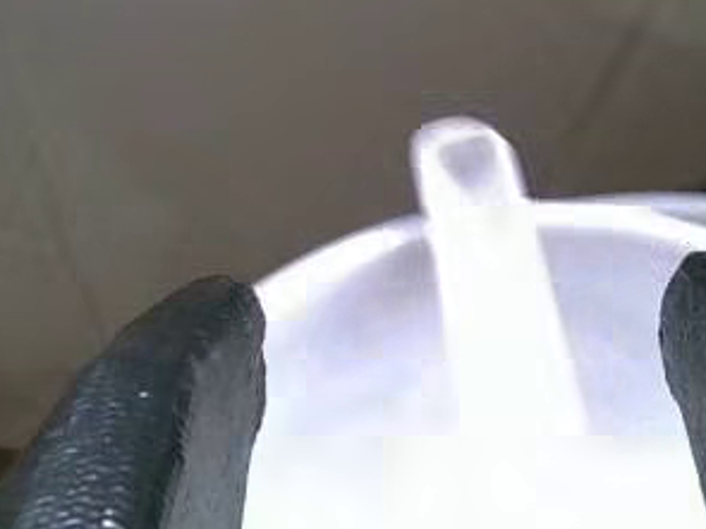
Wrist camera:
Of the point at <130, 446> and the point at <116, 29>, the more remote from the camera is the point at <116, 29>.
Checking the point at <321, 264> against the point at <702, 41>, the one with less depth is the point at <321, 264>.
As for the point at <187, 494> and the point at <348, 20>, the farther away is the point at <348, 20>.
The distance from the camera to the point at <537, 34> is 25 cm.
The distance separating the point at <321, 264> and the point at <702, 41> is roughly 13 cm.
